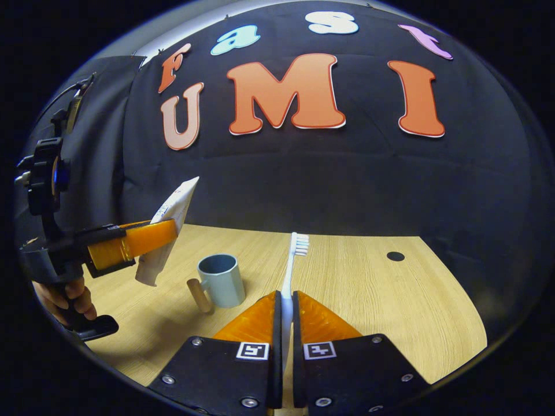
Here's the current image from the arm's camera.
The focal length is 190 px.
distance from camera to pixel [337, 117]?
43.1 cm or so.

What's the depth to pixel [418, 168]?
The depth is 40.2 cm.

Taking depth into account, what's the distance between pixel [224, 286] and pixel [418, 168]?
About 59.0 cm.

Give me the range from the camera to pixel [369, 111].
It's about 39.0 cm away.

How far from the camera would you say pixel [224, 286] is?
I'd say 28.0 cm.

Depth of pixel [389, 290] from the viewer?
It's roughly 29.1 cm from the lens.

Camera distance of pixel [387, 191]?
Estimated at 47.4 cm.

